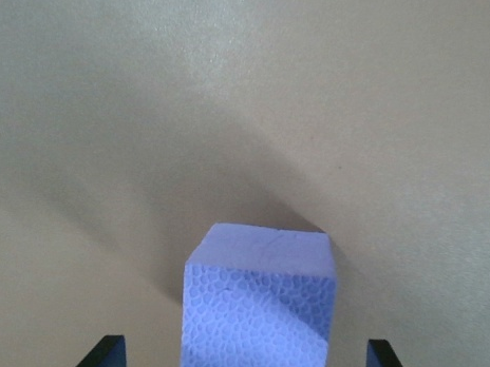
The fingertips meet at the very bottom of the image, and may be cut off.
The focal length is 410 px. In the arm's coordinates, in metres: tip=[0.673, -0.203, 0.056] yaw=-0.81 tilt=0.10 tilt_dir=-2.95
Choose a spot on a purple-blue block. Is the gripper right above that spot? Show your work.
Purple-blue block: pixel (259, 297)
Spot straight below the gripper: (246, 359)
Gap right in the picture: about 0.006 m
Gap up in the picture: about 0.027 m
Picture right, in the arm's axes = (cos(yaw), sin(yaw)) = (cos(-0.81), sin(-0.81)) = (0.689, -0.724)
Picture up, in the arm's axes = (-sin(yaw), cos(yaw)) = (0.724, 0.689)
Move = gap right * picture right + gap up * picture up = 0.006 * (0.689, -0.724) + 0.027 * (0.724, 0.689) = (0.024, 0.014) m
Target = tip + move = (0.673, -0.203) + (0.024, 0.014) = (0.697, -0.189) m
Distance to move = sqrt(0.024^2 + 0.014^2) = 0.028 m
Lined up (within 0.02 m)? 0.028 >= 0.02, so no
